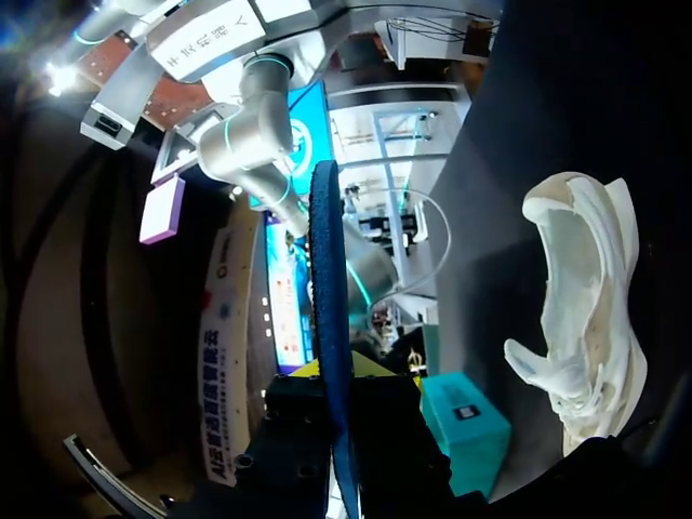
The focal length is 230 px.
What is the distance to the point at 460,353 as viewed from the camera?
640 millimetres

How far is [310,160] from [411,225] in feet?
7.064

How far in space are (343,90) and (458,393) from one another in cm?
199.9

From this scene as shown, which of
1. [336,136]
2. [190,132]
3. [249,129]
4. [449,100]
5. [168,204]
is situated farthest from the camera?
[336,136]

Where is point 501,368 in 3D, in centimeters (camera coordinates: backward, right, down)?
(-36.3, 33.1, 21.8)

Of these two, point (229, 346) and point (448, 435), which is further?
point (229, 346)

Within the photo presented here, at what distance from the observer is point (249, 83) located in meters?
0.335

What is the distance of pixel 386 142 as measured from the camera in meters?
2.849

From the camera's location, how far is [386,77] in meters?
1.376

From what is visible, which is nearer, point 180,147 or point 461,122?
point 461,122

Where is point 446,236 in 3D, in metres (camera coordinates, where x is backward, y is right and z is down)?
(-0.708, 0.339, -0.095)

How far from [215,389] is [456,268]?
244.48 inches

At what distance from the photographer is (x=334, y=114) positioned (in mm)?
1700

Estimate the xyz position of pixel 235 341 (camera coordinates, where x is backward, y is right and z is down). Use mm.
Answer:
(-4923, -2667, 1863)

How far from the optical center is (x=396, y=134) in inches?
110.97

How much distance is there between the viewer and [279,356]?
6105 mm

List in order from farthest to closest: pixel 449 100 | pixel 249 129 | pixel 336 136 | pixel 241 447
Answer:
1. pixel 241 447
2. pixel 336 136
3. pixel 449 100
4. pixel 249 129

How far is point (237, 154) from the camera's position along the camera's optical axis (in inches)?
13.29

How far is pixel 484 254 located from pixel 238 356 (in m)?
5.711

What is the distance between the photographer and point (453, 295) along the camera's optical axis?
0.696 metres

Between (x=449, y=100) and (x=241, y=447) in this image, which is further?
(x=241, y=447)

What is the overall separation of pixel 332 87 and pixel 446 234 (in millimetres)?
1589

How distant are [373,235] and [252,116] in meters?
3.022
